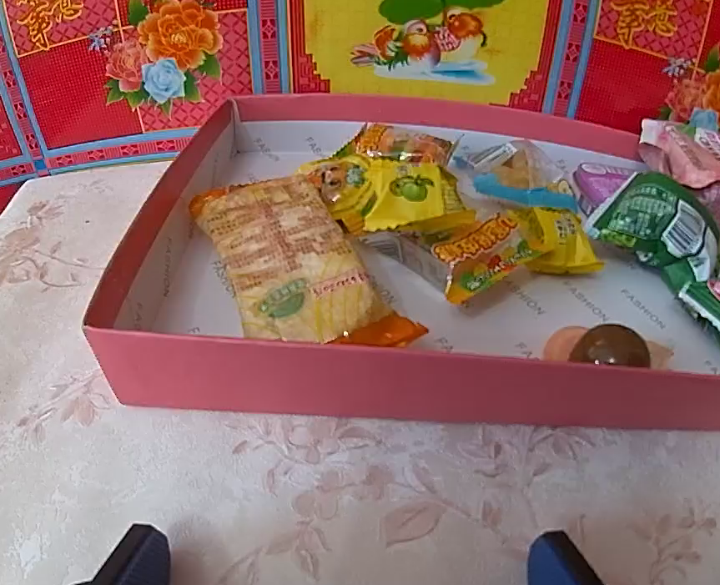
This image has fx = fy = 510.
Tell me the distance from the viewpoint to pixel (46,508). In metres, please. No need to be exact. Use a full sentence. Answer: The camera is separated from pixel (46,508) by 0.11 metres.
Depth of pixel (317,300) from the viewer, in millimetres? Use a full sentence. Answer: The camera sees pixel (317,300) at a depth of 138 millimetres.
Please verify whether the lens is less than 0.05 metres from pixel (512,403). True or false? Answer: false
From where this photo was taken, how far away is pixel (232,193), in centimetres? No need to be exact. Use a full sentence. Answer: In this image, the depth of pixel (232,193) is roughly 19 centimetres.
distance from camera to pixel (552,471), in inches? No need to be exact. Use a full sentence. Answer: Pixel (552,471) lies at roughly 5 inches from the camera.
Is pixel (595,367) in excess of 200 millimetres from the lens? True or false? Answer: false
